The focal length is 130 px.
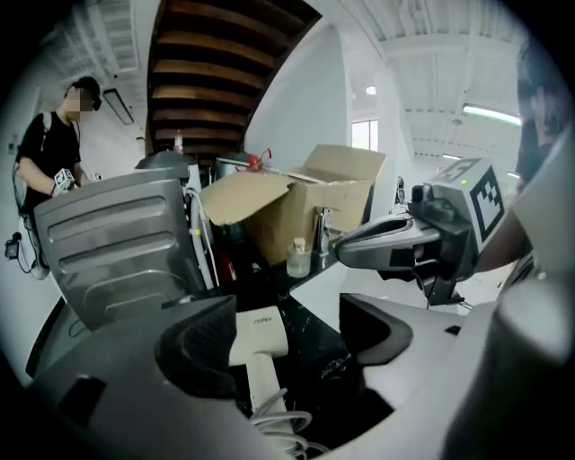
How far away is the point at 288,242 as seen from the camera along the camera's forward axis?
1.652ft

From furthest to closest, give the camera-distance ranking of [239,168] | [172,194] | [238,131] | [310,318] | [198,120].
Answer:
[238,131], [198,120], [239,168], [172,194], [310,318]

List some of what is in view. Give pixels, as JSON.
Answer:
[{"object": "hair dryer", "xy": [260, 338]}]

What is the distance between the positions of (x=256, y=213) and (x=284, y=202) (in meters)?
0.225

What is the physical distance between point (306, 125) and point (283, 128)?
1.145 feet

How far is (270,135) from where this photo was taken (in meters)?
1.473

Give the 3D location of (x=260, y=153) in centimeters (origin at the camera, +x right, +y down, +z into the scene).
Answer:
(-39.4, -106.3, 174.3)

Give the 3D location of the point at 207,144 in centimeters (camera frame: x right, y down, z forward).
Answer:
(-123.0, -129.9, 170.7)

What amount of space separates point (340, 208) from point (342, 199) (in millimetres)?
39

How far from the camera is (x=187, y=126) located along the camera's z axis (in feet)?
4.185

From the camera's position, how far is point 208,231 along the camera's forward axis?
1.108 meters

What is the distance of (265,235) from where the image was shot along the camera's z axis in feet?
2.029

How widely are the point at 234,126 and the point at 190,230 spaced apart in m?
1.939

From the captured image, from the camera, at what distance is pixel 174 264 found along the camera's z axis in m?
0.326

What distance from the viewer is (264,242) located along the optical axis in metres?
0.650

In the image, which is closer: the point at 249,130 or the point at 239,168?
the point at 239,168

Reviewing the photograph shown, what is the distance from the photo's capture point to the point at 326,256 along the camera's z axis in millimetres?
475

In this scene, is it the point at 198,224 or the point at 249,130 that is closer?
the point at 198,224
